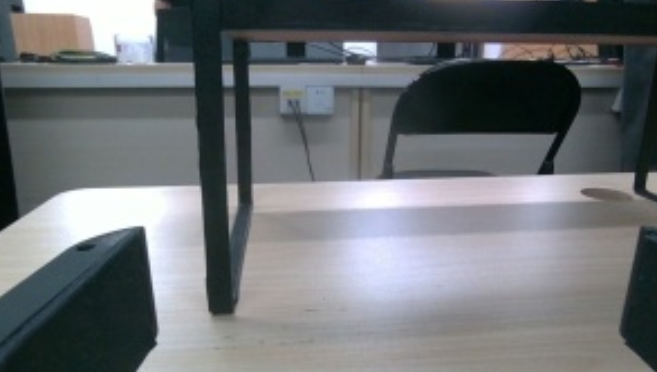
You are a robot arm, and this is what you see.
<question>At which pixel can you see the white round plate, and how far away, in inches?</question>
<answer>This image doesn't seem to have a white round plate in it.</answer>
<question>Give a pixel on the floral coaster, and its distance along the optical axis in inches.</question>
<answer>I don't see any floral coaster in this image.</answer>
<question>Hey, which is nearer the camera, the black chair at column 483, row 110 or the surface at column 90, row 151? Tell me briefly.</question>
<answer>The black chair at column 483, row 110, I think.</answer>
